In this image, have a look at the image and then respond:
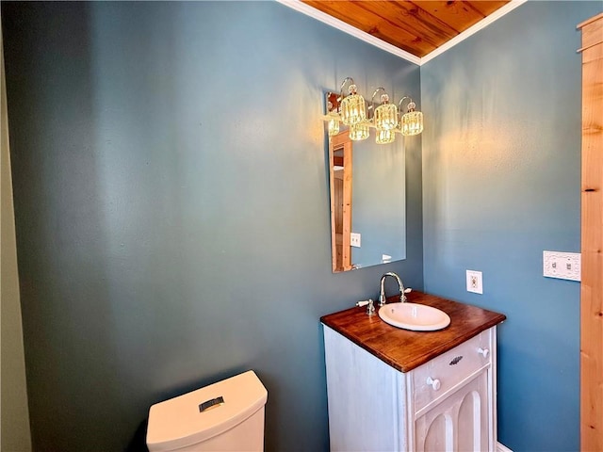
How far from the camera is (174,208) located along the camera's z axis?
97 centimetres

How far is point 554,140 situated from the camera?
1.15 metres

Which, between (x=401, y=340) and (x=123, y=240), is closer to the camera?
(x=123, y=240)

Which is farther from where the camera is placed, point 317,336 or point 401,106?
point 401,106

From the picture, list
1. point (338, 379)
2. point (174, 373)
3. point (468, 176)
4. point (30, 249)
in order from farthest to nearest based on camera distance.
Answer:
point (468, 176) → point (338, 379) → point (174, 373) → point (30, 249)

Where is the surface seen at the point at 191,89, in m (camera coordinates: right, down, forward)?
(-0.44, -0.55, 1.00)

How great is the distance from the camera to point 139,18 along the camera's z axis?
913mm

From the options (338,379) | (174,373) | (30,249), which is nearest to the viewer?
(30,249)

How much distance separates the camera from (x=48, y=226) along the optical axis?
0.80 meters

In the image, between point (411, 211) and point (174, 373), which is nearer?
point (174, 373)

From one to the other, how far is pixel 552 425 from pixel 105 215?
87.0 inches

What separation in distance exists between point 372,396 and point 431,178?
1.35 metres

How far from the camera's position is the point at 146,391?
95cm

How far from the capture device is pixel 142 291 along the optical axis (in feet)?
3.05

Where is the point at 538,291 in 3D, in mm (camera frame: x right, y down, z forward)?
(1179, 326, 1231)

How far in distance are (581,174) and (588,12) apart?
2.22 feet

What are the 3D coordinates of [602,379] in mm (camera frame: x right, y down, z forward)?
(1297, 660, 1066)

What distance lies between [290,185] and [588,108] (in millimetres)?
1311

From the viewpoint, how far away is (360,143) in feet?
4.73

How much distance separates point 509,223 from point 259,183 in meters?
1.33

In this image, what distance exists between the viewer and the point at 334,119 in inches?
52.0

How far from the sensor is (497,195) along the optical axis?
4.44ft

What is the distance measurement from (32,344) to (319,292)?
3.60ft
